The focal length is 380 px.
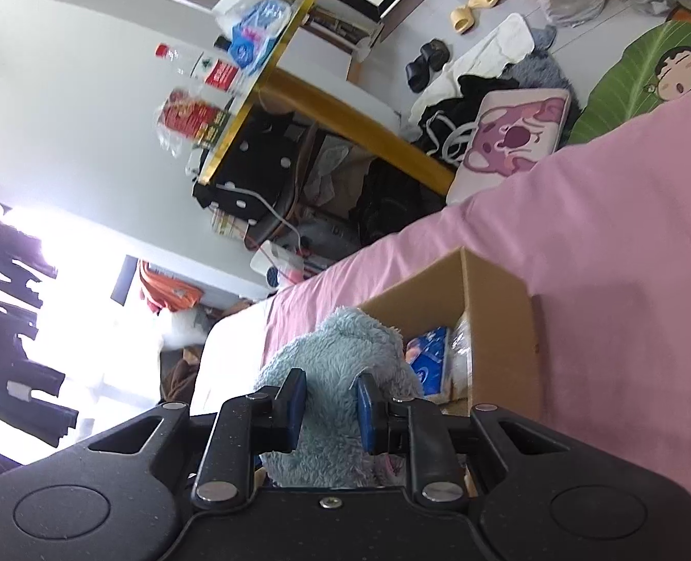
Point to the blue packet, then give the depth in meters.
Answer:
[428,361], 0.336 meters

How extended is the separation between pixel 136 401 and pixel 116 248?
1.340m

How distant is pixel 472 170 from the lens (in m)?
0.937

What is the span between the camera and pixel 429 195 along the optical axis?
1091mm

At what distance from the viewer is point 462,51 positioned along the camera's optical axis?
1369 mm

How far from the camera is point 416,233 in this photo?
45.0 centimetres

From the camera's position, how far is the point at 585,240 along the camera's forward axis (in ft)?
0.848

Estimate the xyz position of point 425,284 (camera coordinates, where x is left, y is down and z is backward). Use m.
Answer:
(-0.064, 0.003, -0.300)

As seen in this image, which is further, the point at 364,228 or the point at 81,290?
the point at 81,290

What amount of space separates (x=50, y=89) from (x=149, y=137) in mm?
502

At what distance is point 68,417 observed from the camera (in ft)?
5.042

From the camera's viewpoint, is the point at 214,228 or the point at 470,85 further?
the point at 214,228

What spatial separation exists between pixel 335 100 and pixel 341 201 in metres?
0.669

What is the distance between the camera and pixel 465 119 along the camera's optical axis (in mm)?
1047

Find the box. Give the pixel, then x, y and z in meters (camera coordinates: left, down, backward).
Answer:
[495, 320], at (-0.099, 0.026, -0.239)

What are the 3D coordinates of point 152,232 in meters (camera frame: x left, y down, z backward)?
(0.754, -0.190, -1.356)

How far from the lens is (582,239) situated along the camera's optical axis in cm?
26.0

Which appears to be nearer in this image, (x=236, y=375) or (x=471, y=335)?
(x=471, y=335)

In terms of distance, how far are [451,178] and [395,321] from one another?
0.784 metres
